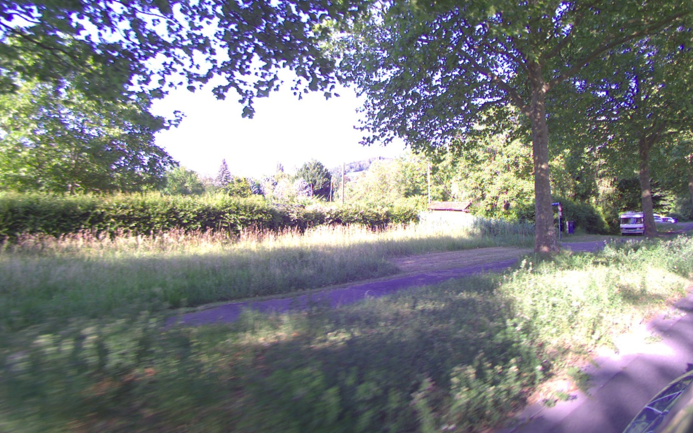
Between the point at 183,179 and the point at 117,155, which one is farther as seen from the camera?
the point at 183,179

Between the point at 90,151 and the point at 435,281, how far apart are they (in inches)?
627

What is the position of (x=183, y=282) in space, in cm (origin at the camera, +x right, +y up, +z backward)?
(-474, -186, -1152)

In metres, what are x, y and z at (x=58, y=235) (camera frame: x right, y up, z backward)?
(-10.95, -0.71, -14.91)

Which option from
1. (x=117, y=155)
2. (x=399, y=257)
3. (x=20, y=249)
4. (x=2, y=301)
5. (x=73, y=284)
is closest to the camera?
(x=2, y=301)

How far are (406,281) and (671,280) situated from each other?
743 centimetres

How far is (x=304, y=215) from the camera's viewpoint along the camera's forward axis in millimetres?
24911

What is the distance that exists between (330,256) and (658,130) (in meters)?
20.0

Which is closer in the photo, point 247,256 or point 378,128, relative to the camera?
point 378,128

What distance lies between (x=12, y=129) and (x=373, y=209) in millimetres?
21804

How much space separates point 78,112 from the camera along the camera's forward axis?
59.6 ft

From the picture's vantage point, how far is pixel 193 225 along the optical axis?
18.2 meters

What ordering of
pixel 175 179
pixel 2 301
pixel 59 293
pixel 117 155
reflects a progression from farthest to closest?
pixel 175 179, pixel 117 155, pixel 59 293, pixel 2 301

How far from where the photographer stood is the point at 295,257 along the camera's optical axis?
16379 mm

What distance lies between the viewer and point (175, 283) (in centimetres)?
1133

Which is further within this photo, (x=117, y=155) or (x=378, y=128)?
(x=117, y=155)

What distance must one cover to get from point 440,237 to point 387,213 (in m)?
6.89

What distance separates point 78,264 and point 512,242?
1028 inches

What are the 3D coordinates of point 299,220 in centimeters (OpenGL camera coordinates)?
(-287, -23, -2442)

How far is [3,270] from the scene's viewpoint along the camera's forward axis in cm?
1097

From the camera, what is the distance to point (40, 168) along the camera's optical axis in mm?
18273

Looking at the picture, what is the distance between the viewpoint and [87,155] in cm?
1716

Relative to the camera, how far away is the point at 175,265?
1232 centimetres
